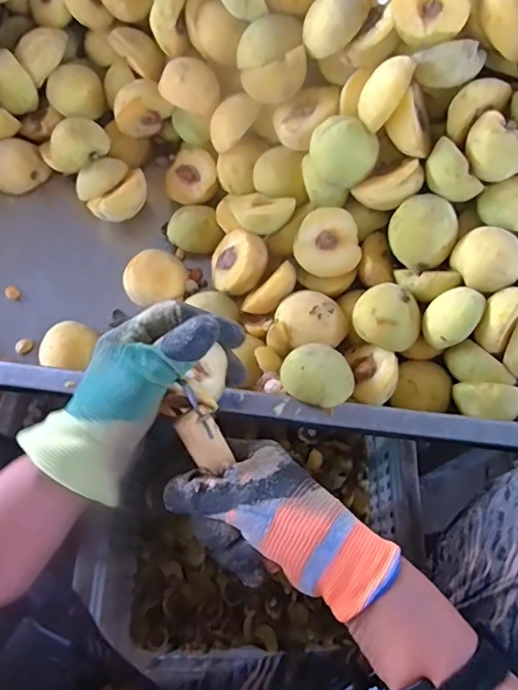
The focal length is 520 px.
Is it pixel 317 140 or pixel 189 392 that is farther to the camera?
pixel 317 140

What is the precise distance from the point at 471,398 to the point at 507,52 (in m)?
0.290

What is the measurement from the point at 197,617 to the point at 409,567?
1.582ft

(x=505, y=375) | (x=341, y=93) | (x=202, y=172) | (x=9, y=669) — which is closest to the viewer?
(x=9, y=669)

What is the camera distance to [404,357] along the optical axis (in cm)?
46.7

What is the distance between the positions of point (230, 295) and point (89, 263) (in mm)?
156

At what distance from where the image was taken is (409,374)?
0.459 metres

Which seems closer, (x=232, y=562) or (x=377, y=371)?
(x=232, y=562)

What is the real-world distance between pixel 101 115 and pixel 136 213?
12.3 centimetres

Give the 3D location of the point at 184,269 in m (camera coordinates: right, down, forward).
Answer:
(-0.073, -0.073, 0.516)

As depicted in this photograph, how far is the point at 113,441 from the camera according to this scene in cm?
31.9

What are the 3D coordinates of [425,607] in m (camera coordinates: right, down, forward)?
(0.092, 0.146, 0.282)

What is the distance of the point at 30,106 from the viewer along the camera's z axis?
22.78 inches

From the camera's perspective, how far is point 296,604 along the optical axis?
2.209 ft

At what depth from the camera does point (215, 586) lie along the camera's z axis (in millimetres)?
687

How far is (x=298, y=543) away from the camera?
0.292 m

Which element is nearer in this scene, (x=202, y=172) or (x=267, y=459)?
(x=267, y=459)

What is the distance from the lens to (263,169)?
0.512 m

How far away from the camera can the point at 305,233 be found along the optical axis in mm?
475

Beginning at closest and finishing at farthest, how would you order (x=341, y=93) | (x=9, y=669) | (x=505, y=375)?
1. (x=9, y=669)
2. (x=505, y=375)
3. (x=341, y=93)

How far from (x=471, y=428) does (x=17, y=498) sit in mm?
331

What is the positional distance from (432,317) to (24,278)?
40.0cm

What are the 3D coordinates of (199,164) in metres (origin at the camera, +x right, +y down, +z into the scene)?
(-0.061, -0.186, 0.546)
